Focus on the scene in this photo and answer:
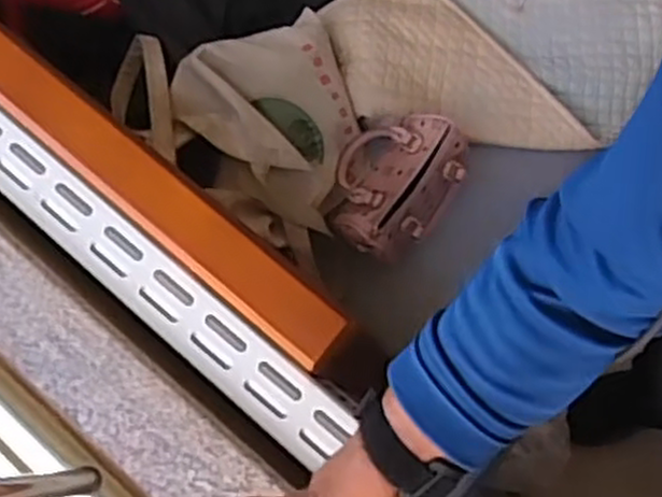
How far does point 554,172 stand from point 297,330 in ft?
1.761

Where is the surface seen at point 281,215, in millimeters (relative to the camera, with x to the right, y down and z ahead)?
(-58, -41, 980)

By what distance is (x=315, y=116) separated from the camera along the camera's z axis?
1.060 metres

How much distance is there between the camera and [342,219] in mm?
1031

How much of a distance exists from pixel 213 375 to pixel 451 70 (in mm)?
569

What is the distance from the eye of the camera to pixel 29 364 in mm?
769

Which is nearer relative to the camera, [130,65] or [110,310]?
[110,310]

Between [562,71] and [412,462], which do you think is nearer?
[412,462]

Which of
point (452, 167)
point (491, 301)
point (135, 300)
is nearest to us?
point (491, 301)

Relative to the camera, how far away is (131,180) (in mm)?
758

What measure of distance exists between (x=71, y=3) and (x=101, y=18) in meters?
0.052

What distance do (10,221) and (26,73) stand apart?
0.145m

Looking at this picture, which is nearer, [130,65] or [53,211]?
[53,211]

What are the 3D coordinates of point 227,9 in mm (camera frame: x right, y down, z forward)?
(-144, -336, 1109)

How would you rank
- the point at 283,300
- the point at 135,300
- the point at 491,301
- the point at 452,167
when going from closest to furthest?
1. the point at 491,301
2. the point at 283,300
3. the point at 135,300
4. the point at 452,167

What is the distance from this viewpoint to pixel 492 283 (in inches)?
16.80

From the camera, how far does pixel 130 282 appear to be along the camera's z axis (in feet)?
2.638

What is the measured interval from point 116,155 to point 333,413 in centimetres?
31.0

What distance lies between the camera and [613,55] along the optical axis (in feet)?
3.711

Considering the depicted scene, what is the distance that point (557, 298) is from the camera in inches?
15.94

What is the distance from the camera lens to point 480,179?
1.038 m

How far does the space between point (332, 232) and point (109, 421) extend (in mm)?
381

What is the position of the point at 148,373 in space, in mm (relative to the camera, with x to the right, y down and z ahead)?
(-159, 108, 750)
